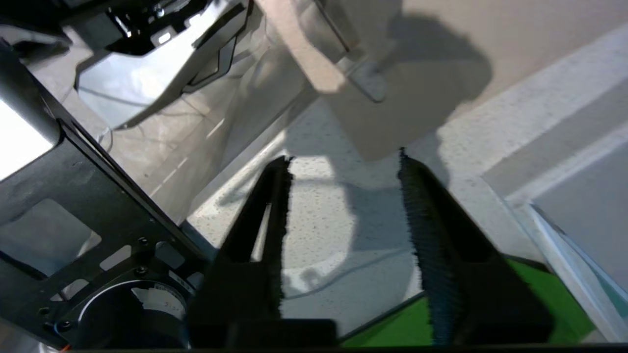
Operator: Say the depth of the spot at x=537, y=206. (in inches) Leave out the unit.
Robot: 10.5
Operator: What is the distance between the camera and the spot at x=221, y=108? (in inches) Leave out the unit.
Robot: 33.4
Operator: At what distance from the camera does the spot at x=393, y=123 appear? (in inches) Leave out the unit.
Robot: 10.6
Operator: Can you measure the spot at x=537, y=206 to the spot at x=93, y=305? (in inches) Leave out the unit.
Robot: 15.4
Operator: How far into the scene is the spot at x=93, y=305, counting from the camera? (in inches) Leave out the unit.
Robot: 10.8
